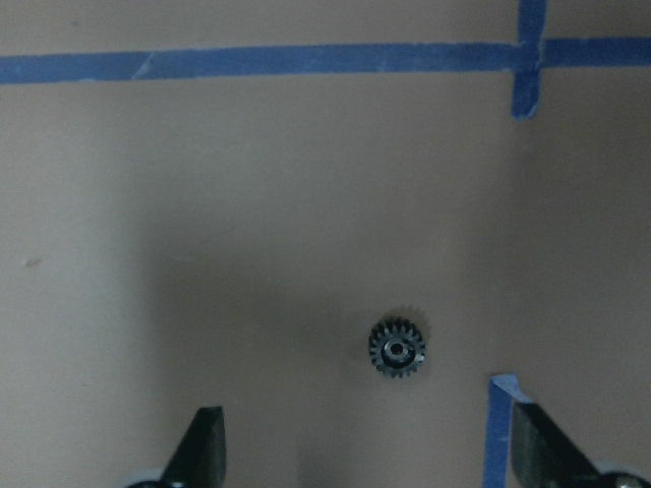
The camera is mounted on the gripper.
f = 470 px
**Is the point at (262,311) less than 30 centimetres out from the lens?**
Yes.

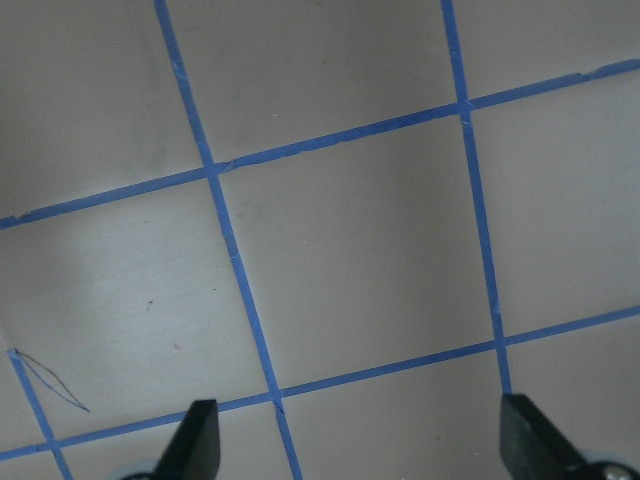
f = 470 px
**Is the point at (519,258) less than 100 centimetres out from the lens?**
Yes.

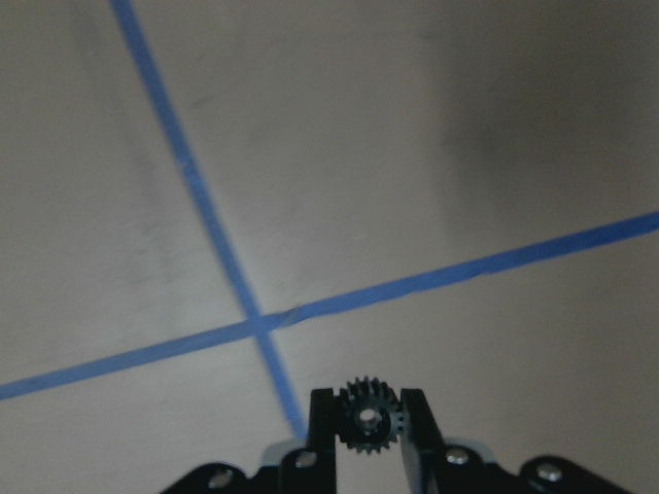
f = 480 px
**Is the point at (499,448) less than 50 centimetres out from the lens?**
Yes.

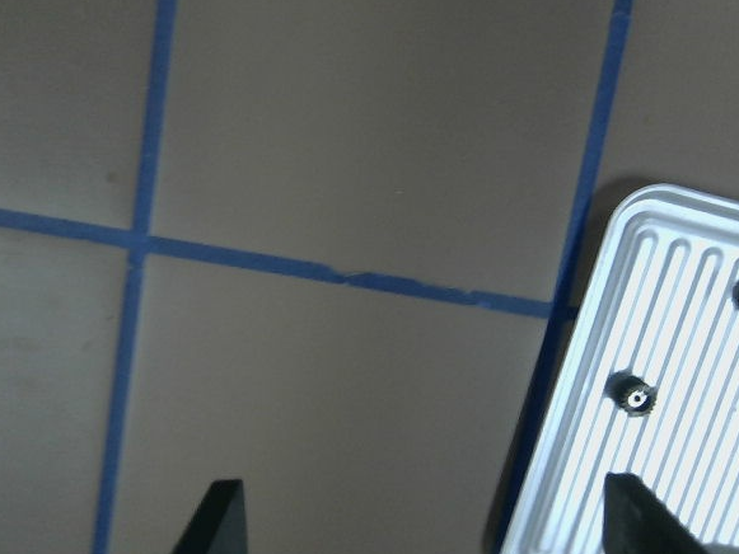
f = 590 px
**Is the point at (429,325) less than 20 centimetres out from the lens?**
No.

